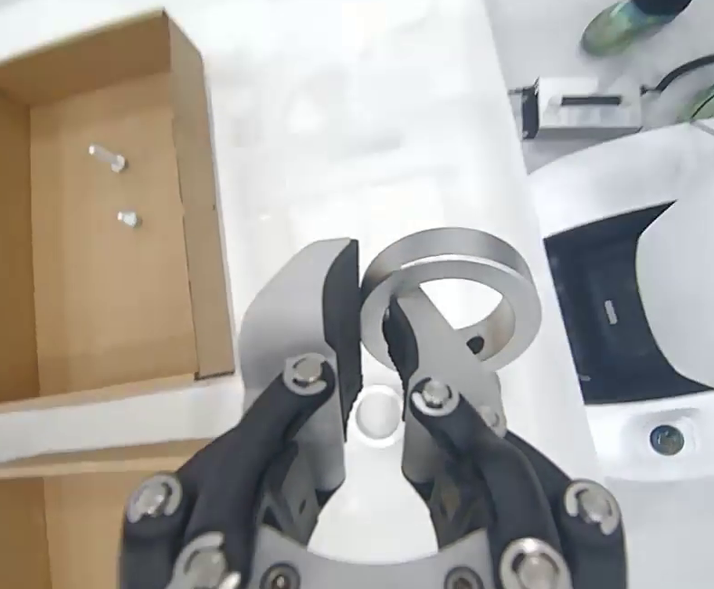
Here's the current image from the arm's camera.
farther object (point 648,145 | point 130,65): Point 648,145.
viewer distance to point 139,462: 320 mm.
point 617,359 camera range: 732 mm.
depth gap point 213,206 vs point 554,328: 55 mm.
